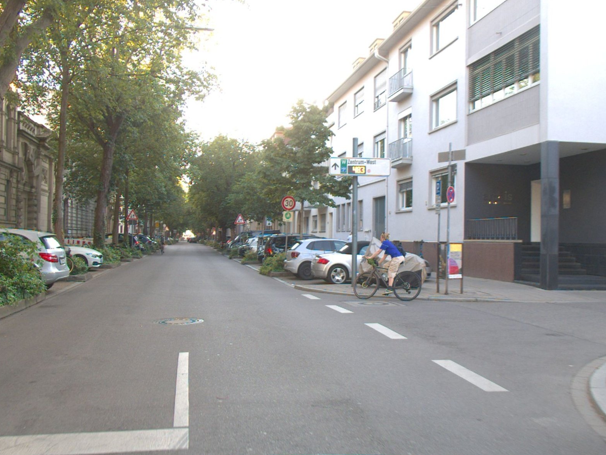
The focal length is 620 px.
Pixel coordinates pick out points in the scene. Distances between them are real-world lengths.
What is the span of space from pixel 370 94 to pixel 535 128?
711 inches

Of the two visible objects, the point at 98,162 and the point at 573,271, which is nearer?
the point at 573,271

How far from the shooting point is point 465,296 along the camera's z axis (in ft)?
52.2

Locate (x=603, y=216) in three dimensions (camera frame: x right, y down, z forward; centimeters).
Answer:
(924, -32, 1916)

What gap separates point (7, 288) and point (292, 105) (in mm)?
15659

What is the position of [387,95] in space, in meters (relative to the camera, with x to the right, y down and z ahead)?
(4.41, -6.54, 32.37)

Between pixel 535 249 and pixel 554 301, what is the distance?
550 centimetres

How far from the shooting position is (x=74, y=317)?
11.7 m

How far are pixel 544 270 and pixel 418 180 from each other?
10.6 m

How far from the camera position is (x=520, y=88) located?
19683 millimetres

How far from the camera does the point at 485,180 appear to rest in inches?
906

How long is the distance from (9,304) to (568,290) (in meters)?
14.3

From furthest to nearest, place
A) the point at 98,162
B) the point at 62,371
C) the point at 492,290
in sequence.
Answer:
the point at 98,162 → the point at 492,290 → the point at 62,371

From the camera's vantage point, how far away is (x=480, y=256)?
21624 millimetres

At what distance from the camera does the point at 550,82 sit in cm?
1772

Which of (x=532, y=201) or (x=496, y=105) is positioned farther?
(x=532, y=201)

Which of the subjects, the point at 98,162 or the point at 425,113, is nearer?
the point at 425,113

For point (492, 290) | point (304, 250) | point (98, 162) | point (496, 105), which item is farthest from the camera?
point (98, 162)

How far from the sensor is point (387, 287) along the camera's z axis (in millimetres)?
15182

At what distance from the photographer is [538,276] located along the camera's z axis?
18889 mm

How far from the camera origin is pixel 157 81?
64.8 ft

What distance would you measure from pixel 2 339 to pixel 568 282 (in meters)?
14.9

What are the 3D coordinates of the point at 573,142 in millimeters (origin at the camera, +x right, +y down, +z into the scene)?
(7729, -2307, 17794)
